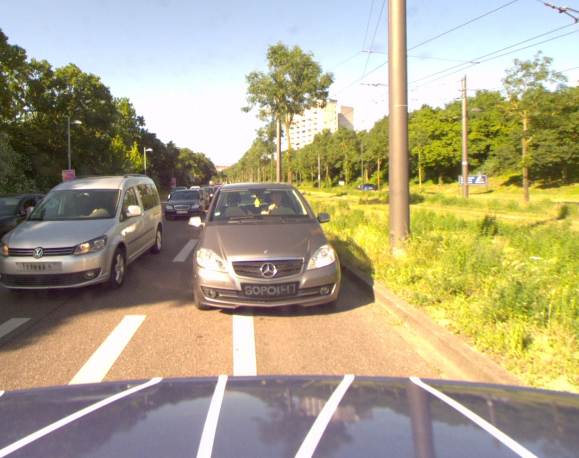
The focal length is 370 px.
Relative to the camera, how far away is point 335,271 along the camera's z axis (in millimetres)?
4526

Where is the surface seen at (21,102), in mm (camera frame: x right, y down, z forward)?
(-19490, -9019, 23167)

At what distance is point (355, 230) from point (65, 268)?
269 inches

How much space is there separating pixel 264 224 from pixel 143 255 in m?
2.80

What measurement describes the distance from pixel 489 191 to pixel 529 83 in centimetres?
2507

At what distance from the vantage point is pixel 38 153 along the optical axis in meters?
24.9

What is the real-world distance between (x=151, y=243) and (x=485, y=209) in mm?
17335

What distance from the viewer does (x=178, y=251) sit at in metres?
9.44

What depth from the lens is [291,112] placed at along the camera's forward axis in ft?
58.9

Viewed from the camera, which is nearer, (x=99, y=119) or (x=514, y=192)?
(x=99, y=119)

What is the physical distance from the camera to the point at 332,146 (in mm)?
51814

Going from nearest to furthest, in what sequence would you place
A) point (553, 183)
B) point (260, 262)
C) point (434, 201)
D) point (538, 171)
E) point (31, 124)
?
point (260, 262) < point (434, 201) < point (31, 124) < point (538, 171) < point (553, 183)

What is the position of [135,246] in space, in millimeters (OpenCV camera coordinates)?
(-2811, 318, 6340)

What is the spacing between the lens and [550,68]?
19831 millimetres

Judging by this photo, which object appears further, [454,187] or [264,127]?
[454,187]

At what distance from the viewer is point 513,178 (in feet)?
151

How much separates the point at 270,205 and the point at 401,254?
2191 mm

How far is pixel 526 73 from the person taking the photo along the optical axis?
2085cm

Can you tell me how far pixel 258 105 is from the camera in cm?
2026

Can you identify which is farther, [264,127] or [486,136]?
[486,136]

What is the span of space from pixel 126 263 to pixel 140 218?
1.17 metres

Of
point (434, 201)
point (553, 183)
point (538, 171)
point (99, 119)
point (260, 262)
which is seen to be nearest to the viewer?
point (260, 262)

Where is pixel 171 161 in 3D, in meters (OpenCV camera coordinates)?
(-20.03, -11.04, 58.42)
